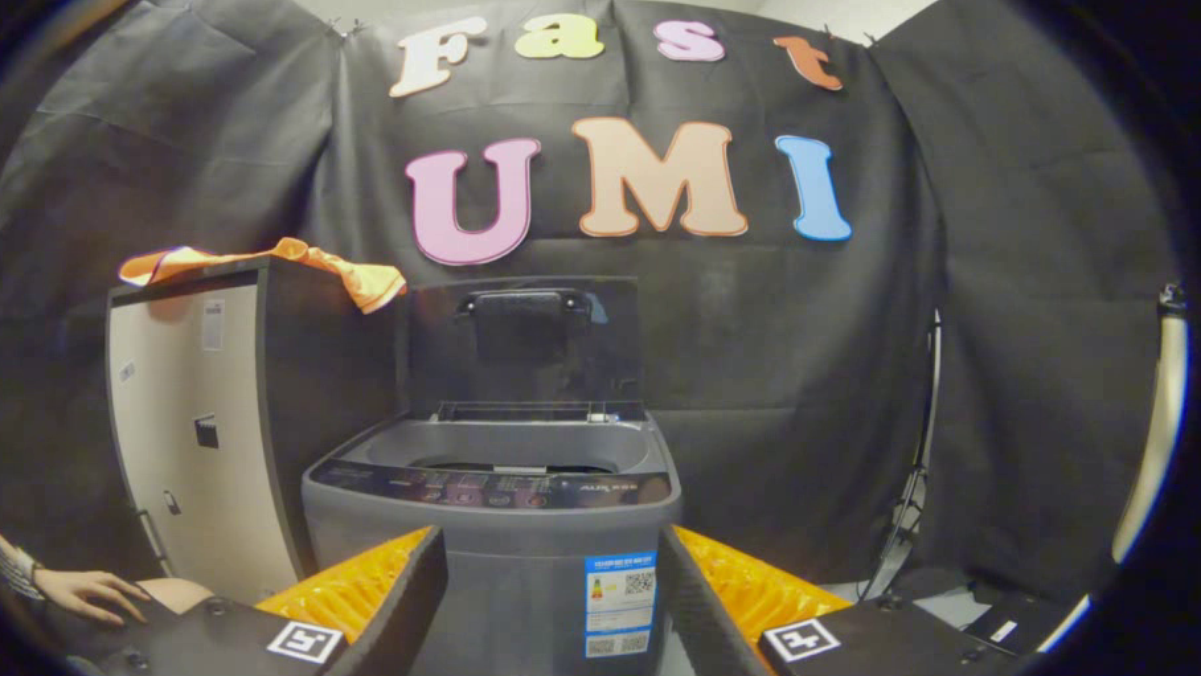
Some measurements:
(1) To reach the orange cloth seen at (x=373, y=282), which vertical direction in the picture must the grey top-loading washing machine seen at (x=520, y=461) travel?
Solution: up
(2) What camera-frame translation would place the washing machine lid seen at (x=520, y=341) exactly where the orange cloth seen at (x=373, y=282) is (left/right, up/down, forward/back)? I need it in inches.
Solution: 7.1 left; 3.3 up; 4.4 back
